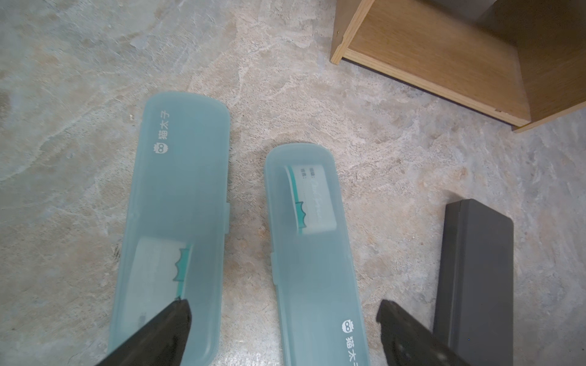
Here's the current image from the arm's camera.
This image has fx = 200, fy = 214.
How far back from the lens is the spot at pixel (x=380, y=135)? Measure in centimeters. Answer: 25.0 centimeters
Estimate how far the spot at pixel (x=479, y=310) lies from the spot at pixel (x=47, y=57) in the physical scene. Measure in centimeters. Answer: 46.0 centimeters
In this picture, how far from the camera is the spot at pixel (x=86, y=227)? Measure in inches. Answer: 6.4 inches
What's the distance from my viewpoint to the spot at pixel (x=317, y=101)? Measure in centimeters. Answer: 24.0 centimeters
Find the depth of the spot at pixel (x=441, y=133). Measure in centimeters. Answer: 27.5 centimeters
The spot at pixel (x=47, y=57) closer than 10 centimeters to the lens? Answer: No
